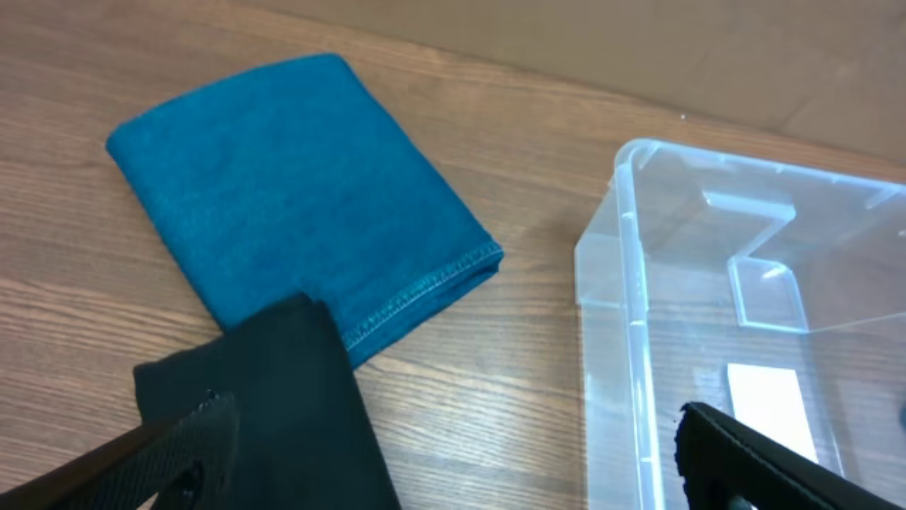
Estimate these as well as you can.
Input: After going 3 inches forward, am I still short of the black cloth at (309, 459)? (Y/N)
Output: Y.
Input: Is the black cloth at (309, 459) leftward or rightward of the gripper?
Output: Left.
